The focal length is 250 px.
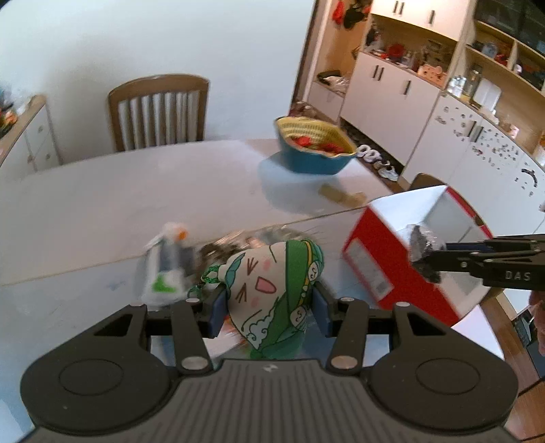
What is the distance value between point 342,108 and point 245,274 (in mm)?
2843

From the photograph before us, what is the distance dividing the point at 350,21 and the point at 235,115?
2319 millimetres

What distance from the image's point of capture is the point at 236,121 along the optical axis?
1.299 meters

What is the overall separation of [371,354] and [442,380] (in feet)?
1.002

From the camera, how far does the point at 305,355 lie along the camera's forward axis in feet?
0.950

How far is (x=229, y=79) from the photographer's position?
1097 millimetres

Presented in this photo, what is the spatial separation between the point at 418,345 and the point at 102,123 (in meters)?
1.319

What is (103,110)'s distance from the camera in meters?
0.896

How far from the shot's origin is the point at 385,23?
1.774 m

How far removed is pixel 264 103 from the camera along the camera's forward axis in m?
1.291

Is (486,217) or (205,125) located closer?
(205,125)

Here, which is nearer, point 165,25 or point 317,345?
point 317,345

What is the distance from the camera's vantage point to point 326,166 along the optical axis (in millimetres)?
520

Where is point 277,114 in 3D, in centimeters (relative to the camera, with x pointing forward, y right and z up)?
(138.1, 4.1, 65.4)

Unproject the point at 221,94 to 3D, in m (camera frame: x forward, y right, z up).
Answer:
(1.143, -0.243, 0.667)

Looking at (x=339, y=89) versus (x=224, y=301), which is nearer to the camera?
(x=224, y=301)

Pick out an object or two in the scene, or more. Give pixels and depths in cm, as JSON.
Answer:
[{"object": "plush pouch", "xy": [272, 279], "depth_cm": 12.9}, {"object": "small tan block", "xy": [342, 196], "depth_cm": 51.2}]

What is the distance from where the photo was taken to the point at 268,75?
1.175m
